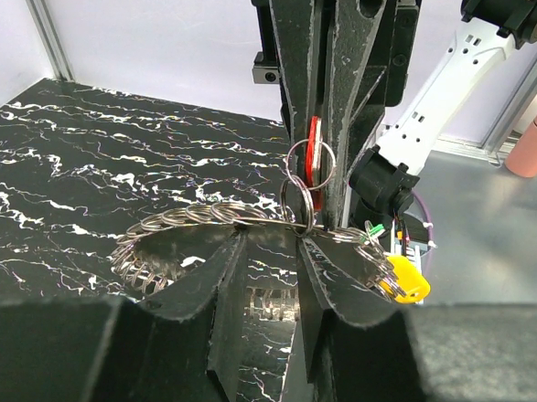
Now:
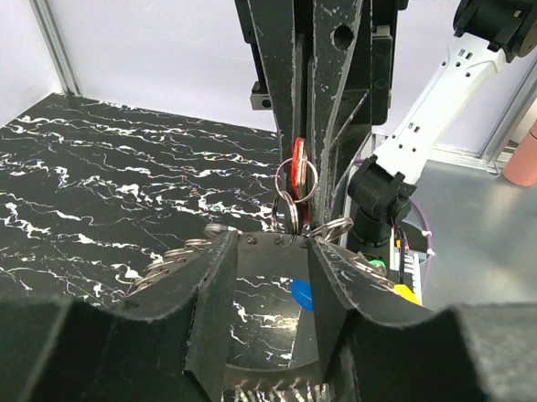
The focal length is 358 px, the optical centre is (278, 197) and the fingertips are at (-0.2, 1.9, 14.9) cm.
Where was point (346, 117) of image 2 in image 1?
[363, 95]
